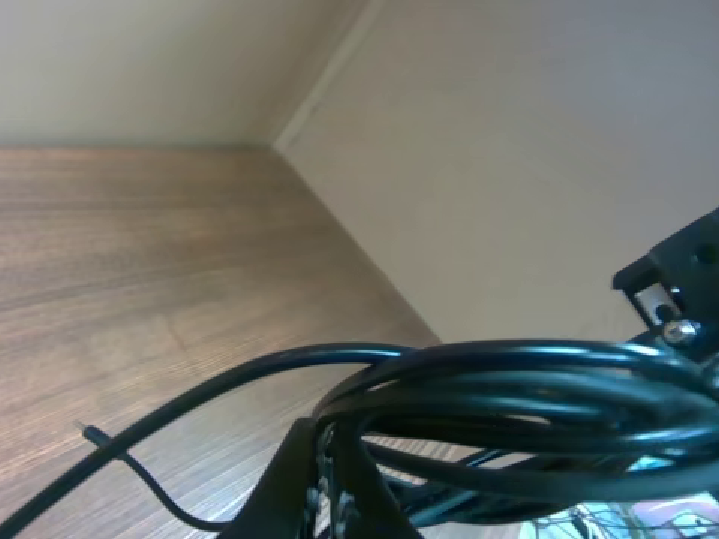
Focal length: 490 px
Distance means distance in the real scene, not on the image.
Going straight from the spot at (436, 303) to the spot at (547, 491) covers eight hundred twenty-two millimetres.
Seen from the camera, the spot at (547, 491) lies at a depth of ninety-five millimetres.
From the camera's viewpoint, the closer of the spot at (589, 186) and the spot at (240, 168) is the spot at (589, 186).
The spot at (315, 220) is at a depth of nine hundred twenty-one millimetres.
